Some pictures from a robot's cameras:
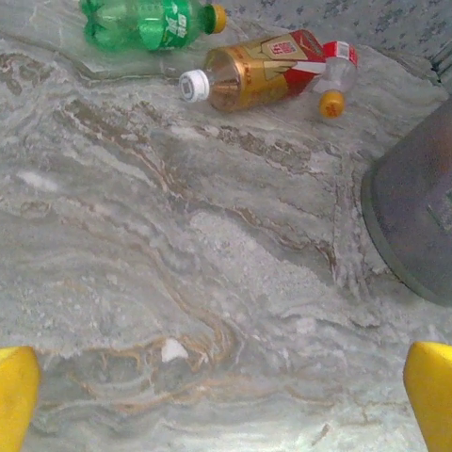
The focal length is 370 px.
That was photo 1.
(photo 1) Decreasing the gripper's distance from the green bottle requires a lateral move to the left.
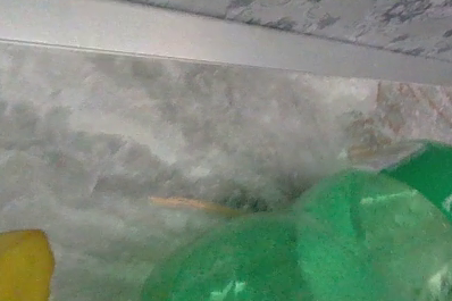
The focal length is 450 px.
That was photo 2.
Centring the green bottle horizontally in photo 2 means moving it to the left.
